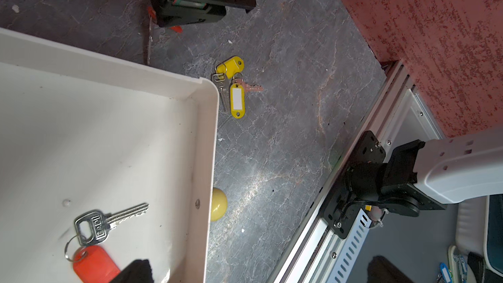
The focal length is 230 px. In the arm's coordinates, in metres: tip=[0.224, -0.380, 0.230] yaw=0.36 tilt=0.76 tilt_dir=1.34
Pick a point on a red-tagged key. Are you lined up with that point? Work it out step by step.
Red-tagged key: pixel (95, 267)
Where the gripper would land if lowered vertically: (197, 221)
Error right in the picture ≈ -0.073 m
Error up in the picture ≈ -0.031 m
Picture right, in the arm's axes = (cos(yaw), sin(yaw)) = (cos(0.36), sin(0.36)) = (0.936, 0.352)
Picture up, in the arm's axes = (-sin(yaw), cos(yaw)) = (-0.352, 0.936)
Move = error right * picture right + error up * picture up = -0.073 * (0.936, 0.352) + (-0.031) * (-0.352, 0.936) = (-0.057, -0.055) m
New position = tip + move = (0.224, -0.380) + (-0.057, -0.055) = (0.167, -0.435) m
Distance to move = sqrt((-0.057)^2 + (-0.055)^2) = 0.079 m
Lined up (within 0.02 m)? 0.079 >= 0.02, so no
